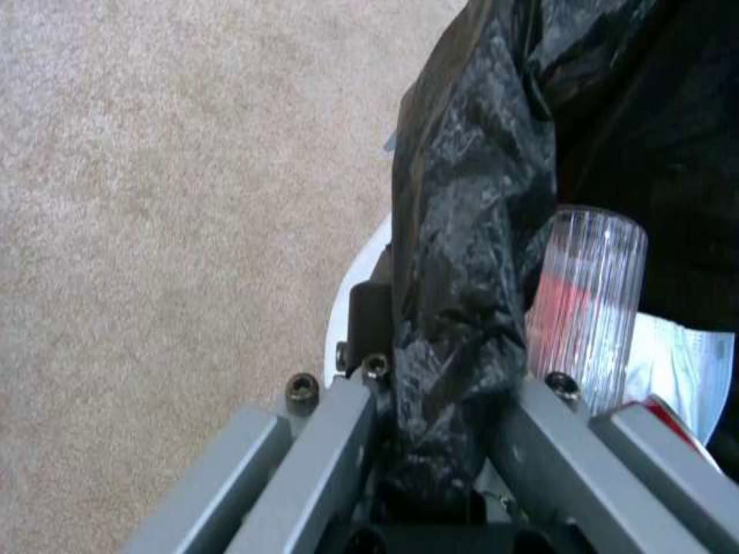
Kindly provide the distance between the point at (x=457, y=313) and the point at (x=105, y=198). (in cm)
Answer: about 50.4 cm
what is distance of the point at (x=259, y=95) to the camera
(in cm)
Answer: about 57.8 cm
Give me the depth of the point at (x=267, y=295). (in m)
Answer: about 0.481 m
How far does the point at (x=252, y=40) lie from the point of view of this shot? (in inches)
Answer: about 22.7 in
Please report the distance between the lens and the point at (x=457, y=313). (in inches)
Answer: about 3.4 in
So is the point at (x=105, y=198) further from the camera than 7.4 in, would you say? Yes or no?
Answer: yes
